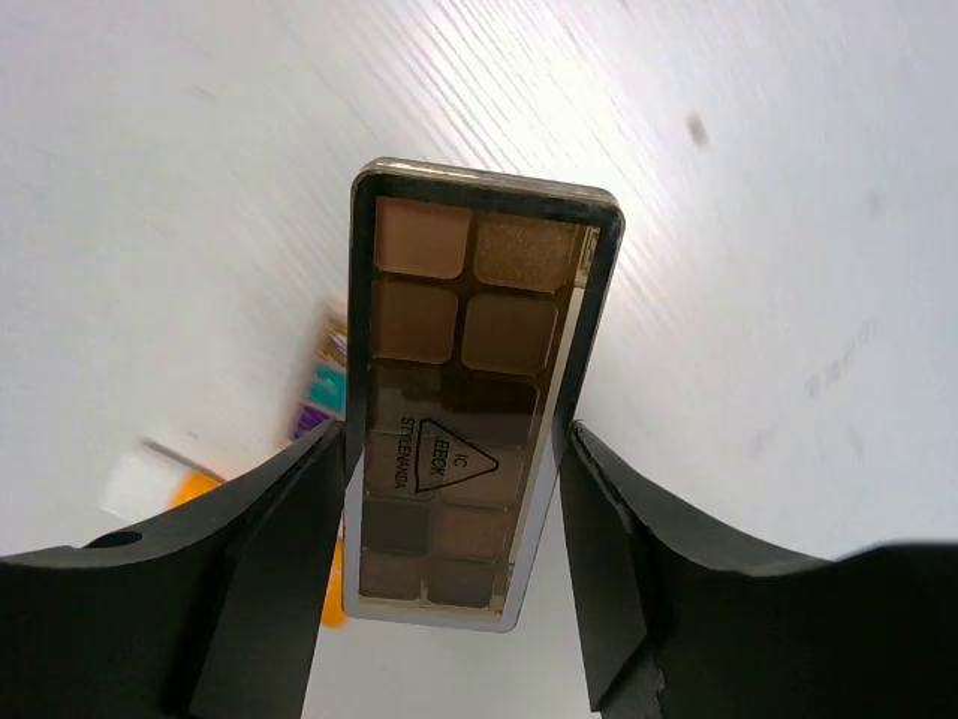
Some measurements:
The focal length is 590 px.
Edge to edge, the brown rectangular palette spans 50 mm.
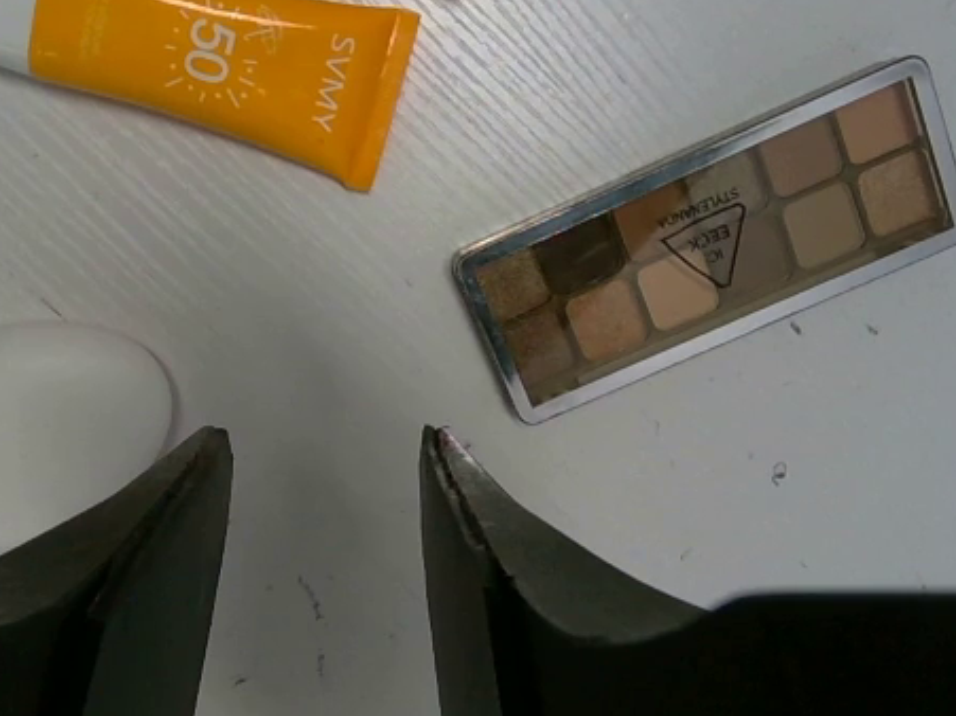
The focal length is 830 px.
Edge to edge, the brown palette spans 50 mm.
